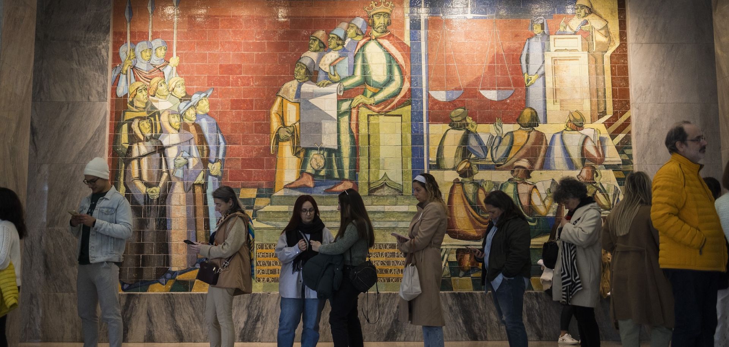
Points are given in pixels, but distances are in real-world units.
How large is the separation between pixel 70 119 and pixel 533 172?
595 cm

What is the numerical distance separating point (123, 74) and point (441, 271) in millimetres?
5059

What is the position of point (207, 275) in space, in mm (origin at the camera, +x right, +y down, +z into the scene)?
(-1359, 881, 5227)

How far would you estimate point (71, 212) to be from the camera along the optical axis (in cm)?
520

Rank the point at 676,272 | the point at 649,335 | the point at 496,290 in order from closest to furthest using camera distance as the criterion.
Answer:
1. the point at 676,272
2. the point at 496,290
3. the point at 649,335

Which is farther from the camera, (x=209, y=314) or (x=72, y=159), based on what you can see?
(x=72, y=159)

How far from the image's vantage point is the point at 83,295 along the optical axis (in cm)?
527

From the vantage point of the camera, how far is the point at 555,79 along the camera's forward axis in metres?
7.88

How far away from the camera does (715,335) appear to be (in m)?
5.42

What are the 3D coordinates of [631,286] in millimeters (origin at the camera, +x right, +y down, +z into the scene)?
(2000, 845, 4504)

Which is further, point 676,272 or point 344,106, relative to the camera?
point 344,106

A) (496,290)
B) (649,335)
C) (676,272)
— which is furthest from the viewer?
(649,335)

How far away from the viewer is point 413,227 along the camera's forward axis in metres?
5.28

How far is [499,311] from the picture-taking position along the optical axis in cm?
535

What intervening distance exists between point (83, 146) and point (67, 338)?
2358 millimetres

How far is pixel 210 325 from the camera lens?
17.4 feet

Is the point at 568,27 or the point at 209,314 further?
the point at 568,27

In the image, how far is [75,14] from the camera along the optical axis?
780 centimetres

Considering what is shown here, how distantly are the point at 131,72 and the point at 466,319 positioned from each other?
5290 millimetres

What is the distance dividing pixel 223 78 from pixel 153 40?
1.05 metres

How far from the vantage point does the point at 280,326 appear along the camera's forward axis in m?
5.38

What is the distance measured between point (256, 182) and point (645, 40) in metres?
5.39

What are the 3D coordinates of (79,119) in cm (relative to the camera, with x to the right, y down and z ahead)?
(-362, -69, 765)
